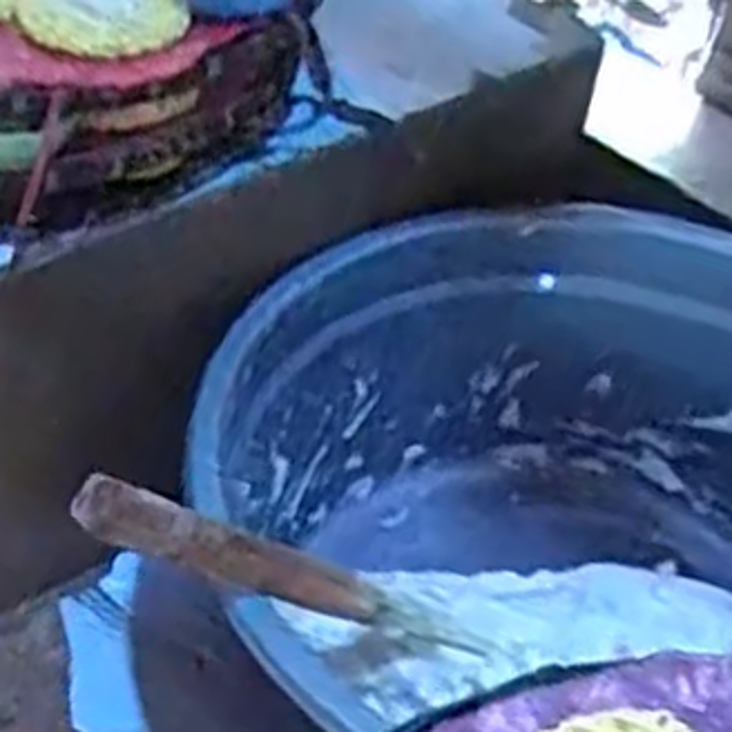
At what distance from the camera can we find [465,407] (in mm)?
909

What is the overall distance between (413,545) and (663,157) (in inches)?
14.72

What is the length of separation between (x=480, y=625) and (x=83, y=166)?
0.298 meters

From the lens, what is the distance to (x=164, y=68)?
660 mm

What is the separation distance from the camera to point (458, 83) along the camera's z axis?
2.693 ft

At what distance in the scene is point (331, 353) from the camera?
32.34 inches

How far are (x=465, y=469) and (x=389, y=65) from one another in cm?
26.3

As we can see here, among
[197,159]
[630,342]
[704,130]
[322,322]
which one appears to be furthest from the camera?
[704,130]

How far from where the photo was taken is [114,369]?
738 mm

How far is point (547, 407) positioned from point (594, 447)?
0.046 m

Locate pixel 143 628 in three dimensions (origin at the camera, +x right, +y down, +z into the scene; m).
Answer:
(-0.126, 0.149, 0.808)

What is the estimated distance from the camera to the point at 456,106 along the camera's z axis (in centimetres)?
81.3

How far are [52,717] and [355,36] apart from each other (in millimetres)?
412

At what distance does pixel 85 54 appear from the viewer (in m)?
0.675

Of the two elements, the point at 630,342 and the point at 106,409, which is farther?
the point at 630,342

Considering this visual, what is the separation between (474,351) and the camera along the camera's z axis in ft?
2.885

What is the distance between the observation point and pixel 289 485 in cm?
82.9

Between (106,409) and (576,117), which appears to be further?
(576,117)

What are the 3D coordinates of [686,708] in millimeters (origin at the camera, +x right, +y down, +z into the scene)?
(122, 131, 557)

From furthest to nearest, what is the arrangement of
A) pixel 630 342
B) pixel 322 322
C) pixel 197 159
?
pixel 630 342
pixel 322 322
pixel 197 159

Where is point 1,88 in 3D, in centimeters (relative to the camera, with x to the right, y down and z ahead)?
(-15.7, -11.9, 62.4)

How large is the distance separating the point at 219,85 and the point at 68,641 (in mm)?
313

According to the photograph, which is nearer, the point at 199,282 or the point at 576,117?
the point at 199,282
